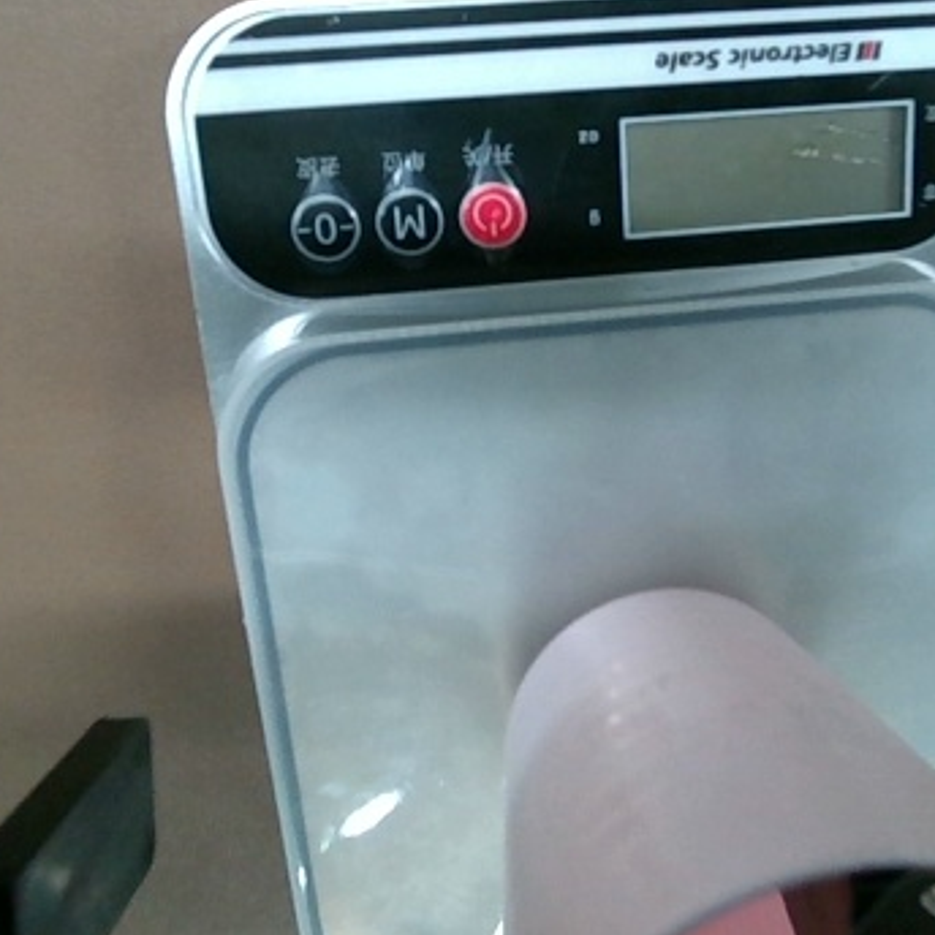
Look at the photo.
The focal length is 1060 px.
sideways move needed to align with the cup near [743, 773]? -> It comes to 3.8 centimeters right.
